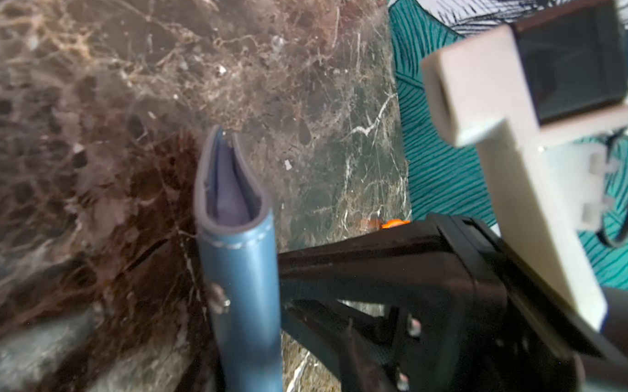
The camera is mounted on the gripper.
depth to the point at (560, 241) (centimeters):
10
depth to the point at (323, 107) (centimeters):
23
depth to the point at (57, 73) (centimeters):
8
